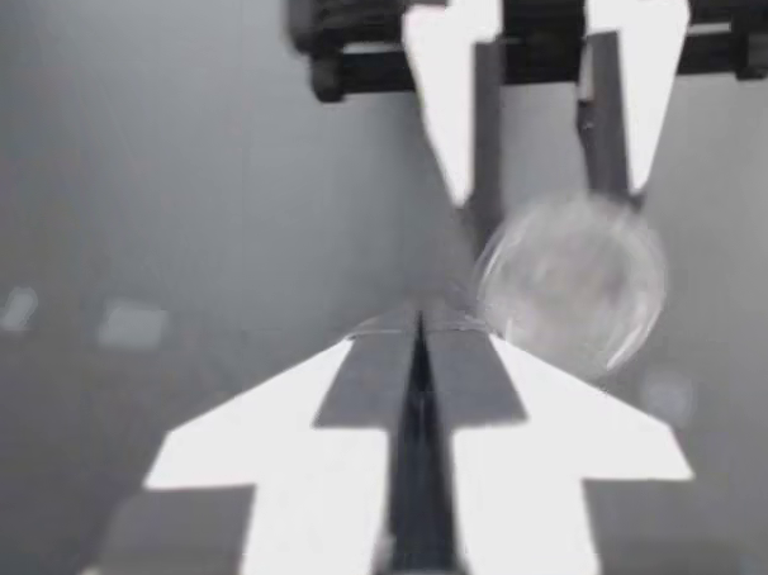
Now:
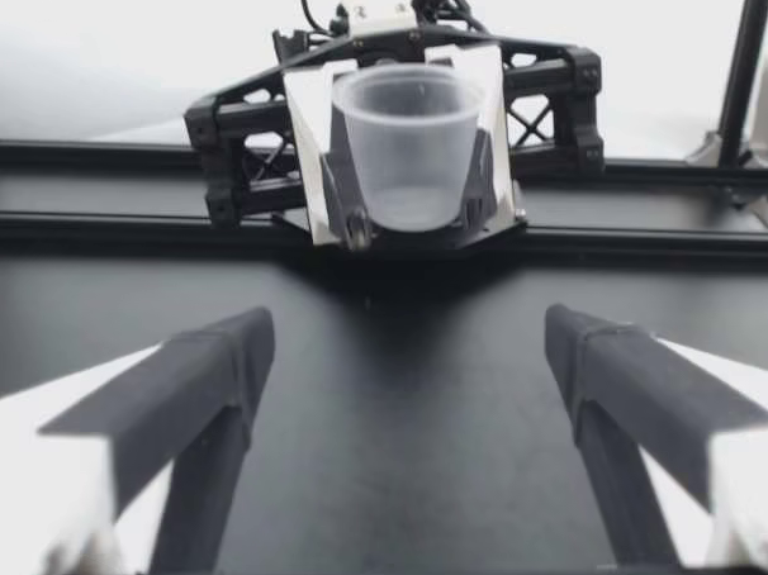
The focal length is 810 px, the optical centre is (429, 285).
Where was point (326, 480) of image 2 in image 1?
[362, 241]
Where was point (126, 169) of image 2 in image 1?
out of view
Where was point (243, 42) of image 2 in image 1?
out of view
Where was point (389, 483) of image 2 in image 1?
[431, 252]
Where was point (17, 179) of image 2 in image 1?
out of view
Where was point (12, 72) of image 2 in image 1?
out of view
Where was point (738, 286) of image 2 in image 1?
out of view
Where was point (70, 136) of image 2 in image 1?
out of view
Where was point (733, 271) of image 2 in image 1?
out of view
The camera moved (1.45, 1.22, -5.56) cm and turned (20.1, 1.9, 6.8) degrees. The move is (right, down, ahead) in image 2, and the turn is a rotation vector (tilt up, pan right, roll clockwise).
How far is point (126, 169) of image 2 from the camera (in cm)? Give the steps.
Match in image 1: out of view, so can't triangulate
Depth ≈ 75.4 cm
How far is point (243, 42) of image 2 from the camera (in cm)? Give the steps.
Match in image 1: out of view, so can't triangulate
Depth ≈ 81.4 cm
